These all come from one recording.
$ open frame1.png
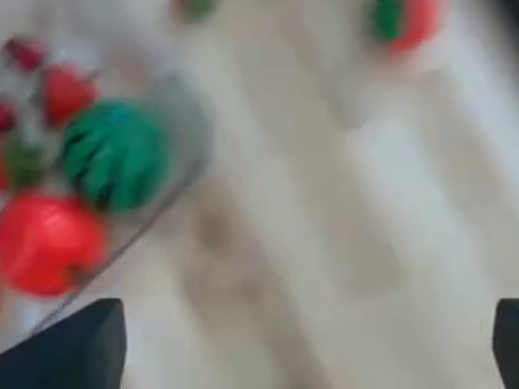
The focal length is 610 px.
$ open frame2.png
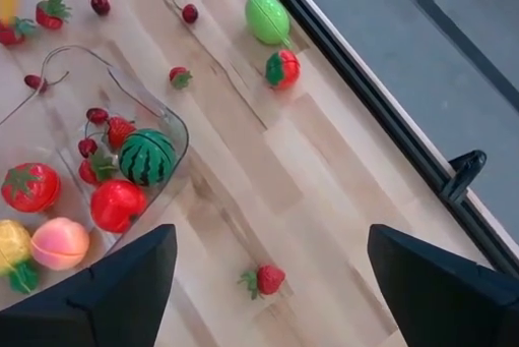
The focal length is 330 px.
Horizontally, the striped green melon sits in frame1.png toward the left.
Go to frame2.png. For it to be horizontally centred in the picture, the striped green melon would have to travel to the right.
